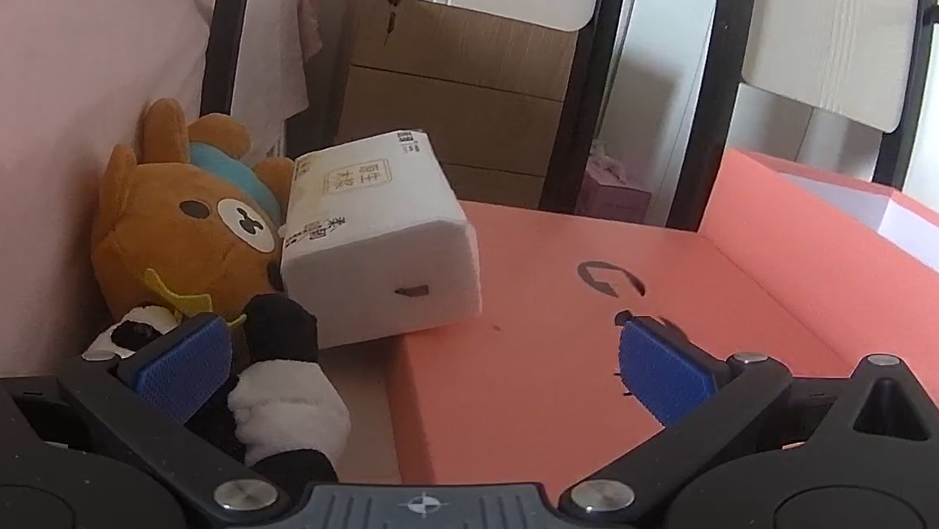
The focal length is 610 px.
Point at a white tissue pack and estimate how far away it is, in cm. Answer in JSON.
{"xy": [379, 240], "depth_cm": 26.1}
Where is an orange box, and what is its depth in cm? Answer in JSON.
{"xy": [856, 258], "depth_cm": 34.0}
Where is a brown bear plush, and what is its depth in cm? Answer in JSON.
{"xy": [185, 229], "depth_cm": 24.3}
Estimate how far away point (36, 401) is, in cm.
7.9
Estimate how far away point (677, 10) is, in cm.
122.0
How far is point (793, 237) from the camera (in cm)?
40.7
